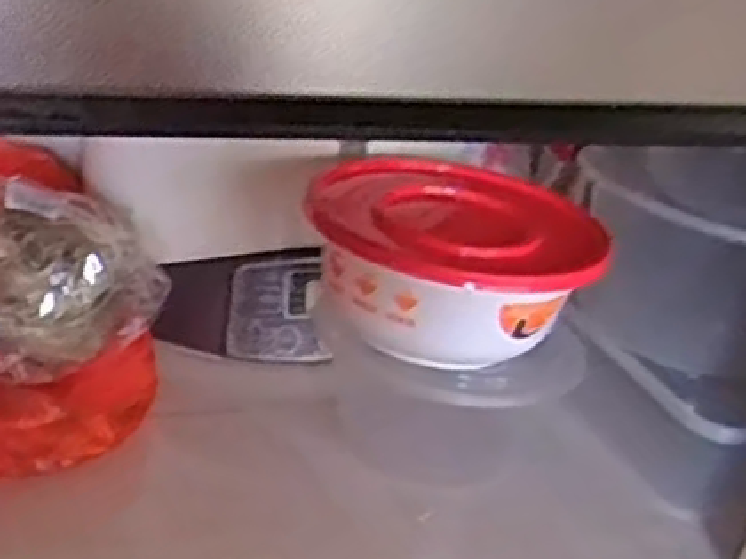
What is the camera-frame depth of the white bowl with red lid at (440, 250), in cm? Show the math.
Edge pixels: (304, 211), (609, 264)
True span parallel to the image plane ≈ 17.8 cm
Span in the image = √((609 − 304)² + (264 − 211)²) = 310 px
Focal length ≈ 1110 px
Distance from the camera = focal length × true span / span in the image = 1110 × 17.8 / 310 = 63.7 cm
